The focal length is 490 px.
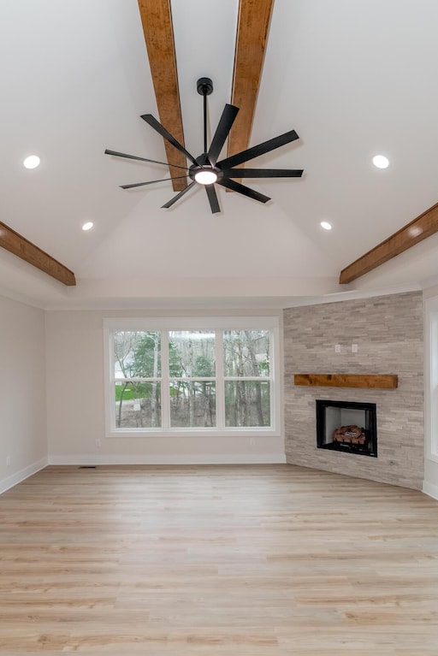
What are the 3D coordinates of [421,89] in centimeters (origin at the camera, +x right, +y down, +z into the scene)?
(122, -144, 299)

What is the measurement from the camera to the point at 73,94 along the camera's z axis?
322cm

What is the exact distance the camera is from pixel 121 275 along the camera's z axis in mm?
6476

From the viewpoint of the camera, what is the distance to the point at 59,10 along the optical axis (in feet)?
8.43

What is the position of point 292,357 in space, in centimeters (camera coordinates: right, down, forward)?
(108, 44, 724)

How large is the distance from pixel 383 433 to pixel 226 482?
82.1 inches

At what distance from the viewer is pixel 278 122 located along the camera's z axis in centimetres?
397

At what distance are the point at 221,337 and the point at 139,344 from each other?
127cm

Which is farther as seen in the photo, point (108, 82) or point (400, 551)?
point (400, 551)

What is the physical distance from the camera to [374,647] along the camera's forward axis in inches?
107

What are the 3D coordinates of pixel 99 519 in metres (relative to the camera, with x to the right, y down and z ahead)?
(-1.18, 1.89, 4.81)

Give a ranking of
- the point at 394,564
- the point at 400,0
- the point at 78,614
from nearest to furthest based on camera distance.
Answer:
1. the point at 400,0
2. the point at 78,614
3. the point at 394,564

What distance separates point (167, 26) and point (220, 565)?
361cm

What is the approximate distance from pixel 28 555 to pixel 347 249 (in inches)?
178

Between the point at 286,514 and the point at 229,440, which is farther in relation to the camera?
the point at 229,440

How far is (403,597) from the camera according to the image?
327 centimetres

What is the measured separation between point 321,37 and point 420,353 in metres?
4.04

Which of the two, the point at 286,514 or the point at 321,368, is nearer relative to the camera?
the point at 286,514

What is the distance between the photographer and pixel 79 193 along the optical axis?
4519 millimetres

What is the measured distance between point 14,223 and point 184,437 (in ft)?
13.6

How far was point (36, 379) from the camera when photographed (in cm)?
695

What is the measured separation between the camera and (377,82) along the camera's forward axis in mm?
3087

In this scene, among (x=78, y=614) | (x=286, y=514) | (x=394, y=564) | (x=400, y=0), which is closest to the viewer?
(x=400, y=0)
